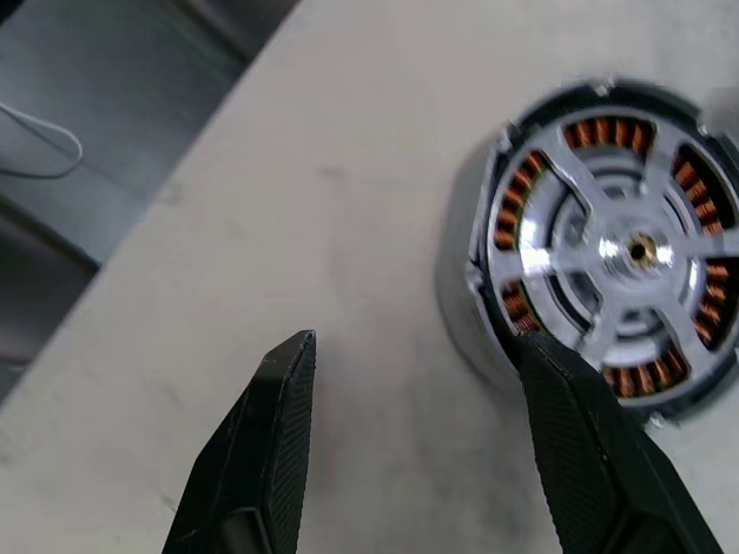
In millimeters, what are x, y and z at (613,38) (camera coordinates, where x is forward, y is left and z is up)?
(139, -73, 72)

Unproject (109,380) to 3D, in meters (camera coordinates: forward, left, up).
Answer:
(0.102, 0.058, -0.023)

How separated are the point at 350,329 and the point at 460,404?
3.2 centimetres

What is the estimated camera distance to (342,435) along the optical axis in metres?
0.108

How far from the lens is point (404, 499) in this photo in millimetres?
107

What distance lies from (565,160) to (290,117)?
0.068 m

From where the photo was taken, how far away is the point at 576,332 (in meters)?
0.106

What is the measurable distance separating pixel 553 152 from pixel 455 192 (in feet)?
0.085

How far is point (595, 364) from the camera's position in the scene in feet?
0.347

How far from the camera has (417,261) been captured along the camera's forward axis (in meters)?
0.119

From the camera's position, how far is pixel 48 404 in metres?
0.100

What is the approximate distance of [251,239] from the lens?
0.371 ft

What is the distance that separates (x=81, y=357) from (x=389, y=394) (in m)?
0.070

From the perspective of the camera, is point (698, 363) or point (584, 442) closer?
point (584, 442)

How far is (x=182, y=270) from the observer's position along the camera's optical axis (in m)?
0.109

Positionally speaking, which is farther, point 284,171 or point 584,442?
point 284,171

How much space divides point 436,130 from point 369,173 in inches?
0.89

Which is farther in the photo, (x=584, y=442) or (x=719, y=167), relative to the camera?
(x=719, y=167)

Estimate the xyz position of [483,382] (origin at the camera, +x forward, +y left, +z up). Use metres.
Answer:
(0.116, -0.029, -0.026)

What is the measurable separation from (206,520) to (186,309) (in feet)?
0.187

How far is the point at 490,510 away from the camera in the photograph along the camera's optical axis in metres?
0.109
